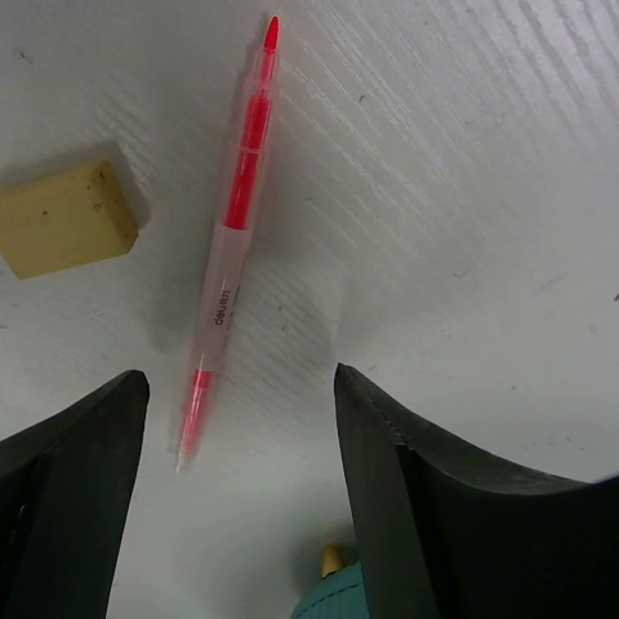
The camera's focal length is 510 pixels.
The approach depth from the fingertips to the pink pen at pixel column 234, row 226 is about 0.02 m.
